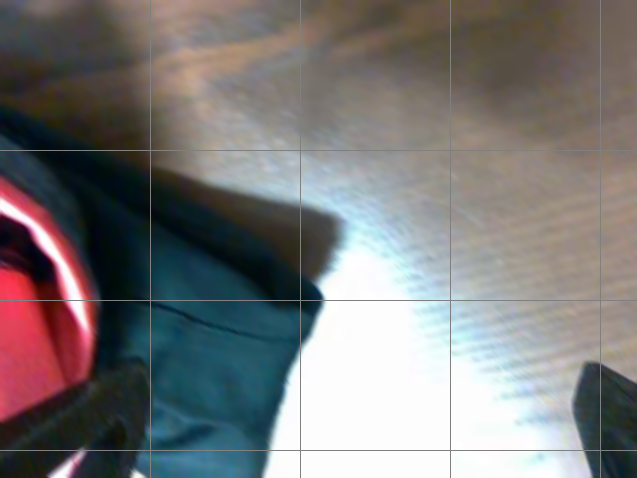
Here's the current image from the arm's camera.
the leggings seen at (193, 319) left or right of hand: left
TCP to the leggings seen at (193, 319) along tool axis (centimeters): 5.8
